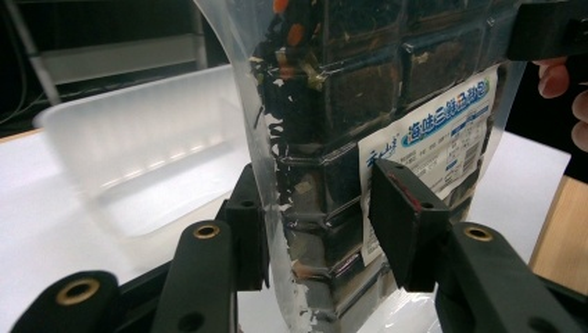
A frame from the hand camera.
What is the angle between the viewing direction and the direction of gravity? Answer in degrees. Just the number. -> 52
